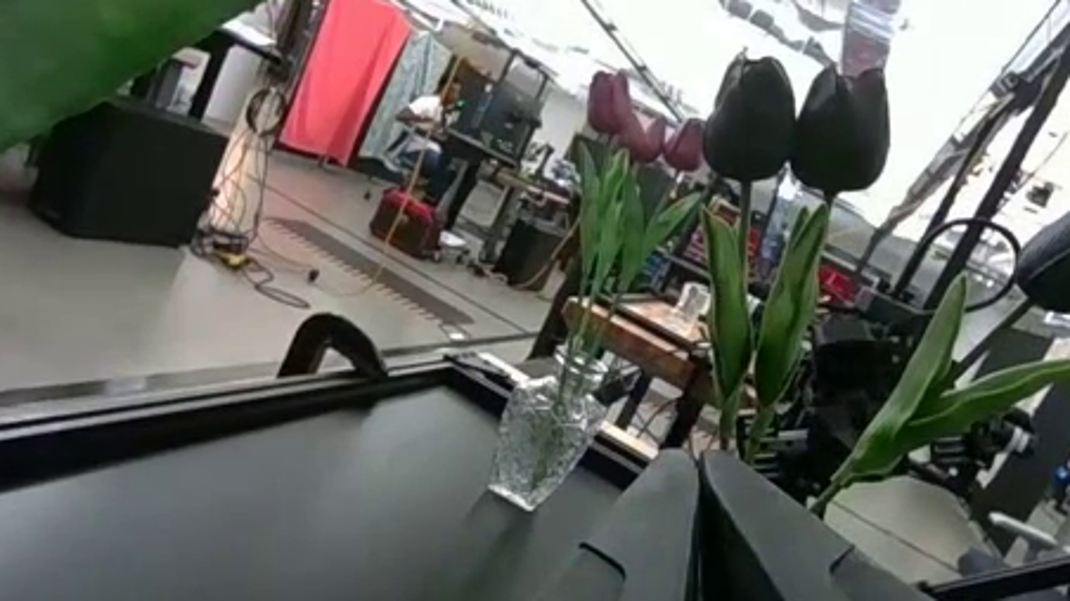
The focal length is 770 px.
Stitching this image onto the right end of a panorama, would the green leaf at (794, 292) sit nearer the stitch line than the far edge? no
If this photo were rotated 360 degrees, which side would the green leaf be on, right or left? right
